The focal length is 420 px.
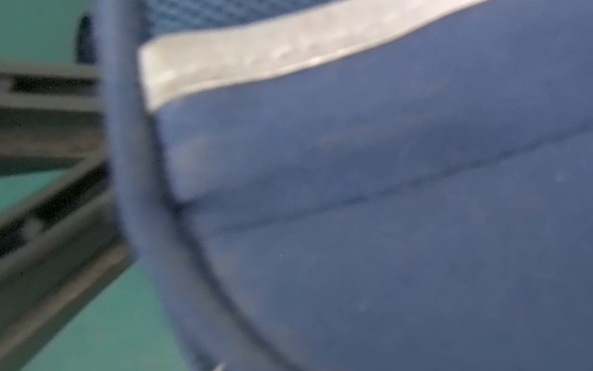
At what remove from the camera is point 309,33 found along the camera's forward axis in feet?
0.199

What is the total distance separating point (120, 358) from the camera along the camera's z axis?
25.2cm

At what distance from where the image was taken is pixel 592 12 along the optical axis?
52 millimetres

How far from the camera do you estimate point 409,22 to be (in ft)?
0.190

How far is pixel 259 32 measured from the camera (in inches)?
2.42

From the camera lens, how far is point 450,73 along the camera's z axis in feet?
0.177

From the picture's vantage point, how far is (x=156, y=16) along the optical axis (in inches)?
2.54

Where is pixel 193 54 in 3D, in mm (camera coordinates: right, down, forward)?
(-14, -17, 62)

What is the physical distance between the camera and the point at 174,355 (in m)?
0.237

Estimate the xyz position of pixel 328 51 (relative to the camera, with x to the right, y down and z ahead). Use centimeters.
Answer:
(0.5, -1.8, 6.0)
